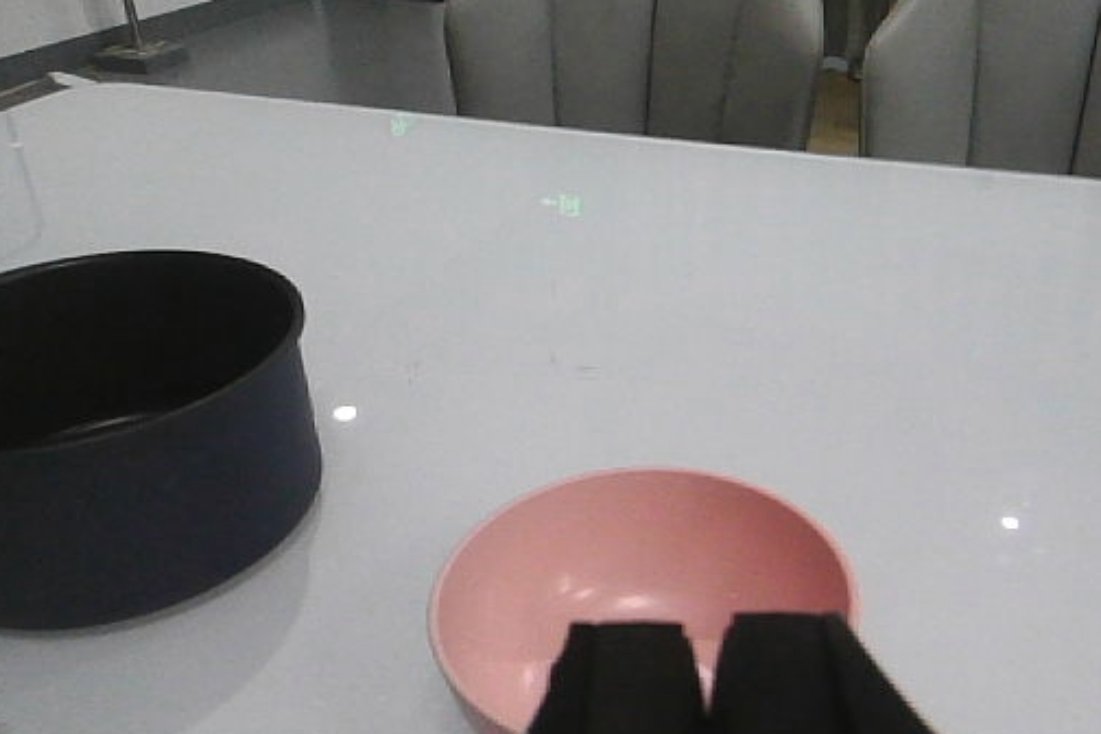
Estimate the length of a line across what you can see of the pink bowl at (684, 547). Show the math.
True size ≈ 14.2 cm
Opposite edges: (433, 647), (816, 526)
Size in the image = √((816 - 433)² + (647 - 526)²) = 402 px
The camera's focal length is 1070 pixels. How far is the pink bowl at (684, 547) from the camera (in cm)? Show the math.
Depth = focal length · true size / size in the image = 1070 · 14.2 / 402 = 37.8 cm
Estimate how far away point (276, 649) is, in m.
0.404
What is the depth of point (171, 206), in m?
0.798
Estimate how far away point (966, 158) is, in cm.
117.1
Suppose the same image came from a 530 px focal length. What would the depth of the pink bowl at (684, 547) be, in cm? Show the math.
Depth = focal length · true size / size in the image = 530 · 14.2 / 402 = 18.7 cm
